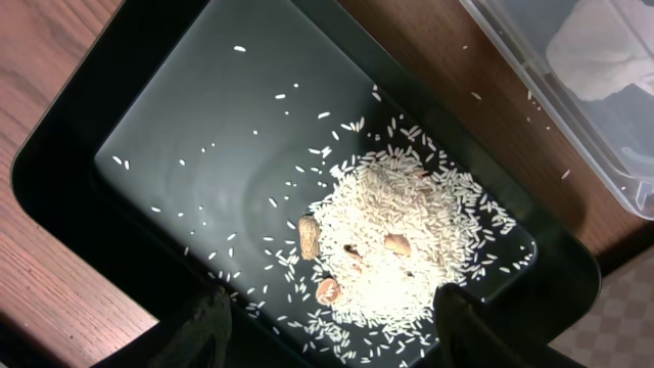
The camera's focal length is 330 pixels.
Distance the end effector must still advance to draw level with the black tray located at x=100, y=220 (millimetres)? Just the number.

99

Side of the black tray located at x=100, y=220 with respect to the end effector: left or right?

left

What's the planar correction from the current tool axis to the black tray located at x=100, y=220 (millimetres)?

left: 139, down: 36

